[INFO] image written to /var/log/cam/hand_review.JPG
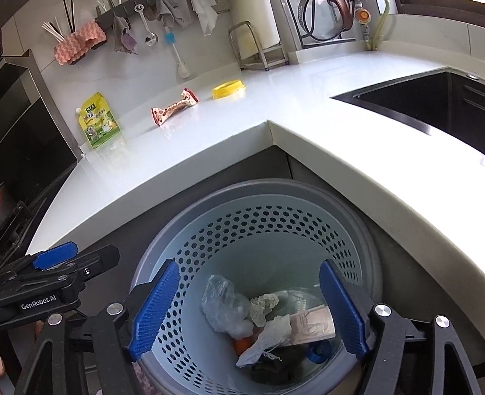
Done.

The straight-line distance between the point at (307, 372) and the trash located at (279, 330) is 0.096 meters.
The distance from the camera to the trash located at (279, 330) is 0.293 meters.
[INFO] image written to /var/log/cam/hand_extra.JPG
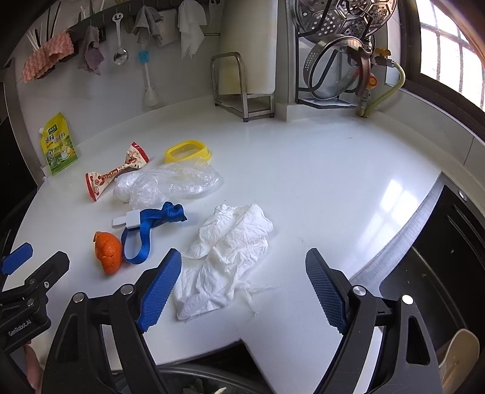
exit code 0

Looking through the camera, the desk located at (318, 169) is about 0.244 meters away.
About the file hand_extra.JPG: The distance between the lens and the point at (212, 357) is 0.102 meters.
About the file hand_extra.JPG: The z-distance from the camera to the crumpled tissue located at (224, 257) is 0.139 meters.
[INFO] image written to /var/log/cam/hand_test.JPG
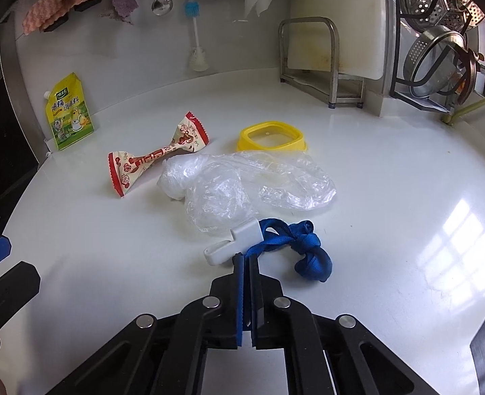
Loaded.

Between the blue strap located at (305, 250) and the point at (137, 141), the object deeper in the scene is the point at (137, 141).
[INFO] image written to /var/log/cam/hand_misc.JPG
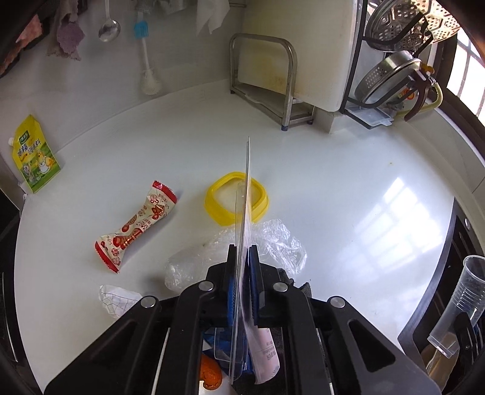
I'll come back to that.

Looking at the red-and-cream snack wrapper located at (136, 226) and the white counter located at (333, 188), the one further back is the white counter.
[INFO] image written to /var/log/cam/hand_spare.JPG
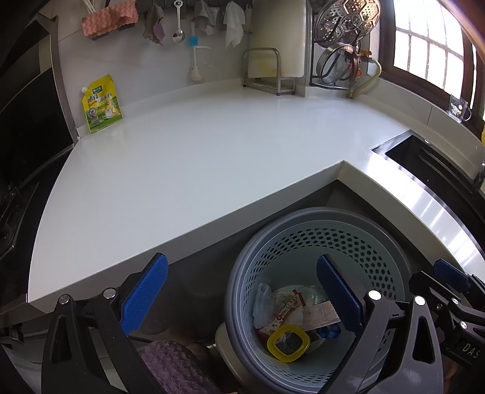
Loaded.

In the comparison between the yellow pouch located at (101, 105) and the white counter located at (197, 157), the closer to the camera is the white counter.
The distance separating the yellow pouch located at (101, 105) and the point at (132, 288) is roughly 0.640 meters.
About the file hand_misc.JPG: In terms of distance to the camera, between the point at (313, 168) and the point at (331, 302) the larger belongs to the point at (313, 168).
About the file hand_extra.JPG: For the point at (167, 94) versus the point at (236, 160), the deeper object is the point at (167, 94).
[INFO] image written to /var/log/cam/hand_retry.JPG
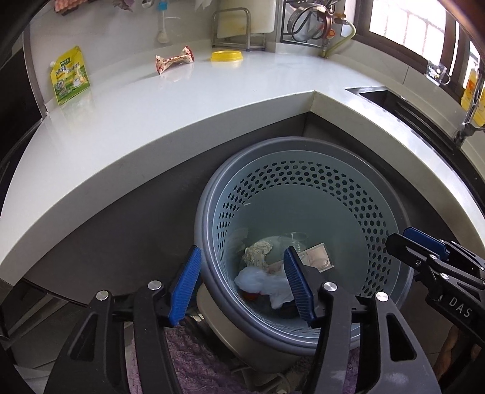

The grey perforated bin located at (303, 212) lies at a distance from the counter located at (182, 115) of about 0.280 meters.
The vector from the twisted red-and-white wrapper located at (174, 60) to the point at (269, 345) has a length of 0.464 meters.
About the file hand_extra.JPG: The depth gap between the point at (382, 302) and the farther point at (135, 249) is 0.106 meters.
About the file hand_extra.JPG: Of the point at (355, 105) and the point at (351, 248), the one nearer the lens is the point at (351, 248).
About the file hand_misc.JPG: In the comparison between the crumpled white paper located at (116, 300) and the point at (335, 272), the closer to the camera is the crumpled white paper located at (116, 300).
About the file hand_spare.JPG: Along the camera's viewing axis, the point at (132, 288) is 0.067 meters out.
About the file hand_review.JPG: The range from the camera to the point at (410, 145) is 0.147 meters.
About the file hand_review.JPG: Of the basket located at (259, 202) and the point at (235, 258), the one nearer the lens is the basket located at (259, 202).
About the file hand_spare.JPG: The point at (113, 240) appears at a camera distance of 0.153 meters.
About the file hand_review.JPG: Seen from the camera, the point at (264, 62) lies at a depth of 0.551 meters.
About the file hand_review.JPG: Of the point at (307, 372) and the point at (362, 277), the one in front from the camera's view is the point at (362, 277).
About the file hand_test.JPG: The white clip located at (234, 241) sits 0.119 meters from the camera.
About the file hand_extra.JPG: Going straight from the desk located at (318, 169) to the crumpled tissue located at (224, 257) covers 0.184 meters.
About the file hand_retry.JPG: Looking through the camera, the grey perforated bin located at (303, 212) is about 0.348 meters away.
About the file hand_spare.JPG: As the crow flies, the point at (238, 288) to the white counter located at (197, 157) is 0.180 meters.
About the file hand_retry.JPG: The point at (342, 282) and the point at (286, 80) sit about 0.366 meters from each other.
